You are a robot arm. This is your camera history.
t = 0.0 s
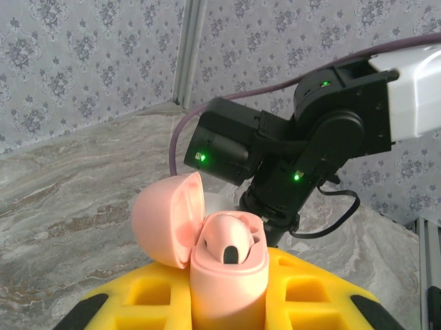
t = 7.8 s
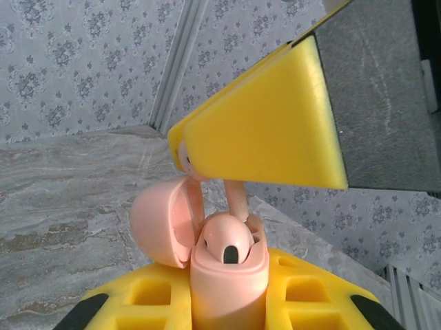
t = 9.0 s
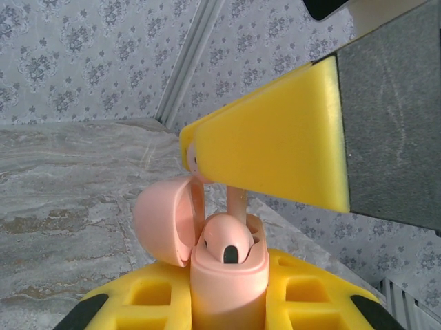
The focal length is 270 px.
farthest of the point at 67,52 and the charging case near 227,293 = The point at 67,52
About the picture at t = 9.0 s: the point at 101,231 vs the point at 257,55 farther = The point at 257,55
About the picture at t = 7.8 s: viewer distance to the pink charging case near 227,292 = 5.4 centimetres
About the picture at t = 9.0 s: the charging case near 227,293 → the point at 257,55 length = 67.9 centimetres
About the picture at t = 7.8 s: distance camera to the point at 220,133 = 6.0 centimetres
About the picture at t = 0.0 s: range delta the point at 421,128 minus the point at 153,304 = 11.0 centimetres
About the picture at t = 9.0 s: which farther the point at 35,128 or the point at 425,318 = The point at 425,318
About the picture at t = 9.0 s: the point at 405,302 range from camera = 57.8 centimetres
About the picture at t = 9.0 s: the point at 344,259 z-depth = 65.9 centimetres
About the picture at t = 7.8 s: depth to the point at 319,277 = 6.2 centimetres
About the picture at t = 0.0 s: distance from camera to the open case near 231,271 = 6.0 centimetres
